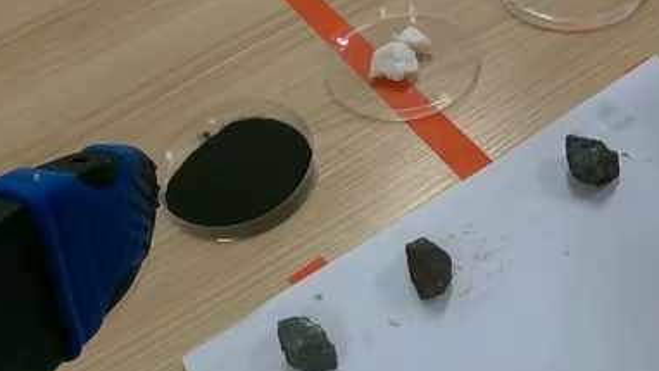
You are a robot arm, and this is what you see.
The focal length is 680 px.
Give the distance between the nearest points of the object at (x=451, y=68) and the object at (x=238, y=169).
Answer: 2.5 centimeters
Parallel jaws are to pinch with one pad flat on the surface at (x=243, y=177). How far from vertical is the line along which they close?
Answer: 3 degrees
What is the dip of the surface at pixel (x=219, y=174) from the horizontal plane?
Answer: 3 degrees
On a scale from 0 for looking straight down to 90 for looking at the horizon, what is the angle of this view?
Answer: 38 degrees
